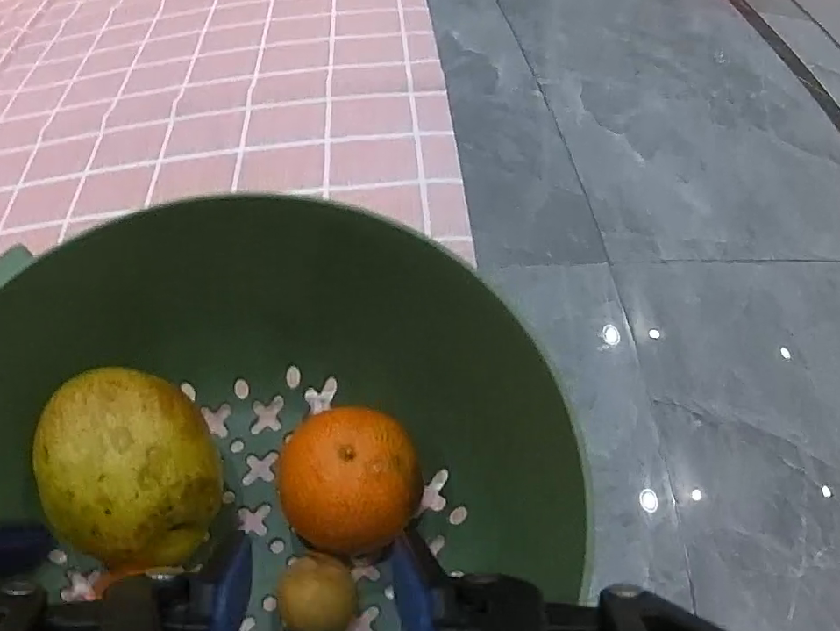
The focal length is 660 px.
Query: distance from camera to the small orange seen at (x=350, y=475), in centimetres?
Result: about 19.5 centimetres
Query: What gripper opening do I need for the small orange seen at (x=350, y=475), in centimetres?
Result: about 4.4 centimetres
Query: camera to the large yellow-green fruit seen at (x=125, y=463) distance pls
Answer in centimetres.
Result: about 18.3 centimetres
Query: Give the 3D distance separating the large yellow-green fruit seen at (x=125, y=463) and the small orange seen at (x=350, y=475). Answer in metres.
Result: about 0.066 metres
